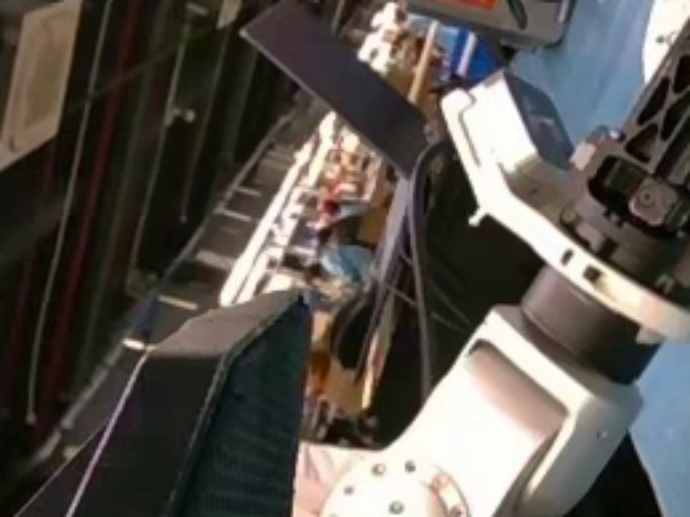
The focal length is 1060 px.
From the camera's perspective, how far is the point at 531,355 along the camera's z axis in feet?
1.089

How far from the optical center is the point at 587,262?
0.307 metres

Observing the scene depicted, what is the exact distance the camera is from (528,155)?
320 millimetres

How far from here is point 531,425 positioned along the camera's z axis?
328 mm

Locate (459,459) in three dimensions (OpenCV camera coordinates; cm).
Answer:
(3.7, 6.5, 33.7)

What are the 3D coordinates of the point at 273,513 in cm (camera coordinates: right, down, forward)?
(-0.6, 2.1, 8.8)

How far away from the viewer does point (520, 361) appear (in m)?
0.334

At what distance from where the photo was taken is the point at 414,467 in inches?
13.49

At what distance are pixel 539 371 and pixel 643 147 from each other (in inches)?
3.05

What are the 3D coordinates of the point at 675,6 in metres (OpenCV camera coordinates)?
(0.106, -0.080, 0.328)

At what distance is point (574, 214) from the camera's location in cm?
31.4

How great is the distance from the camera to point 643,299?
30.4 centimetres

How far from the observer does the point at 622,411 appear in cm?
32.8
